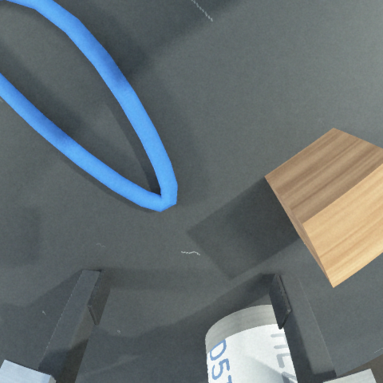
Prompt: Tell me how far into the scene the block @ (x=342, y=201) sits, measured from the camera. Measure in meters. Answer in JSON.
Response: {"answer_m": 0.065}

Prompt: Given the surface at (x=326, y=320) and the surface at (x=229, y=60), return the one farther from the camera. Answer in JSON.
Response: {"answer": "surface at (x=326, y=320)"}

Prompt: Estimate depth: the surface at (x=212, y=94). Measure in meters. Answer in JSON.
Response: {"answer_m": 0.087}

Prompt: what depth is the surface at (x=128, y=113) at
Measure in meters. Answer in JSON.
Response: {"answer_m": 0.083}

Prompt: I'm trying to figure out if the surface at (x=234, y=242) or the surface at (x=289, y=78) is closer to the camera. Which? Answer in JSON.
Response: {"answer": "surface at (x=289, y=78)"}

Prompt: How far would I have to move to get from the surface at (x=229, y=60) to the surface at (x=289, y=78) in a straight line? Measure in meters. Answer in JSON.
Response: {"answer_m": 0.024}

